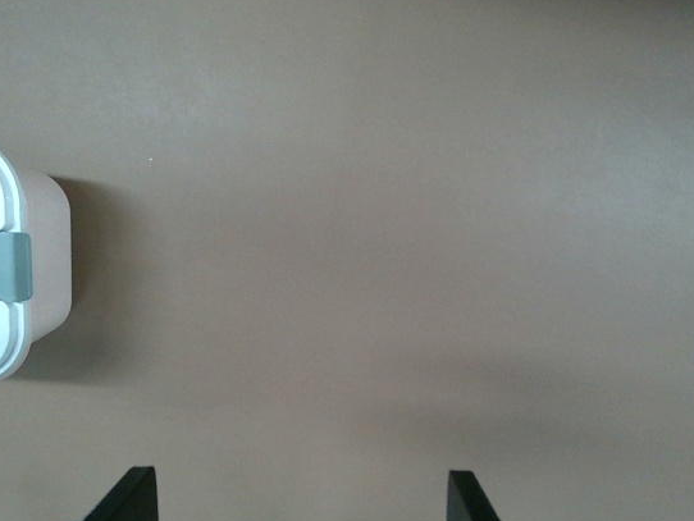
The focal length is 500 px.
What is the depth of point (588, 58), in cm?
55.8
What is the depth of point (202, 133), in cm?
57.4
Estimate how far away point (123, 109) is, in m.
0.568
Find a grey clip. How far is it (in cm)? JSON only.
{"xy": [12, 265], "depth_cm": 44.9}
